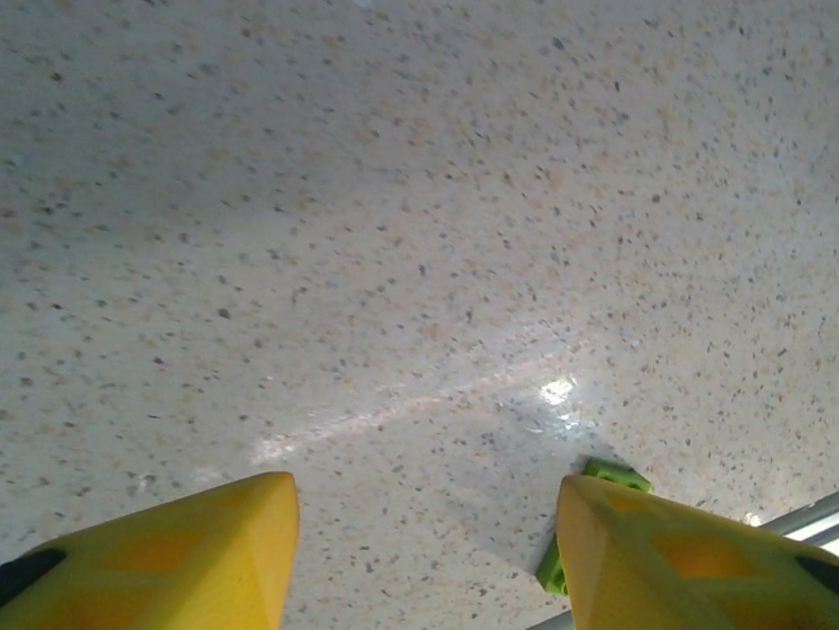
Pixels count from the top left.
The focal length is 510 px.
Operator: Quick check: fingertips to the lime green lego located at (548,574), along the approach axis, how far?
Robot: The remaining forward travel before the fingers are even with the lime green lego located at (548,574) is 0.089 meters.
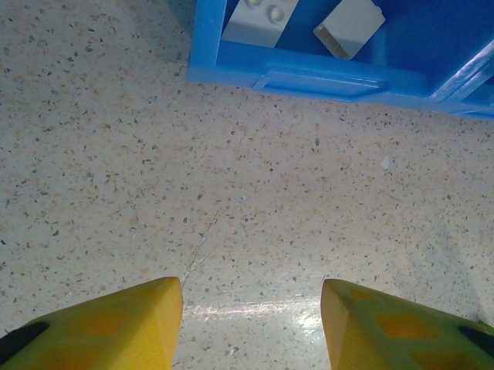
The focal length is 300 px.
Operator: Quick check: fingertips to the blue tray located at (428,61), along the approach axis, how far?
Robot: The remaining forward travel before the fingers are even with the blue tray located at (428,61) is 0.127 meters.
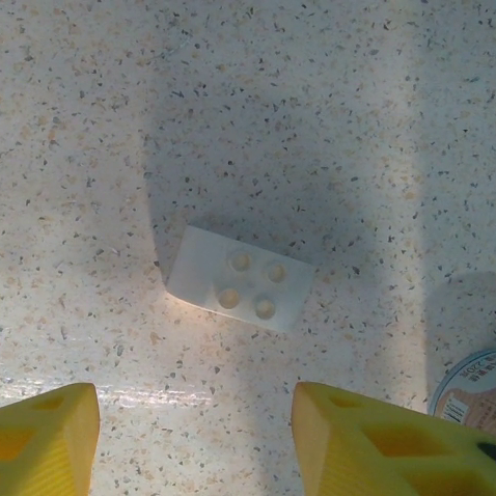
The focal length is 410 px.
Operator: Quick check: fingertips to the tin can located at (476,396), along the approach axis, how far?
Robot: The remaining forward travel before the fingers are even with the tin can located at (476,396) is 0.071 meters.
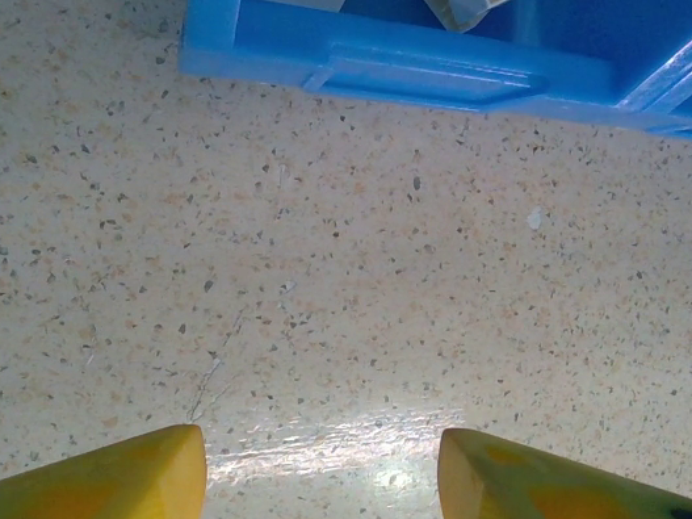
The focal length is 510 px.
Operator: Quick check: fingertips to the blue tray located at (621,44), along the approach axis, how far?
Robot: The remaining forward travel before the fingers are even with the blue tray located at (621,44) is 0.117 meters.
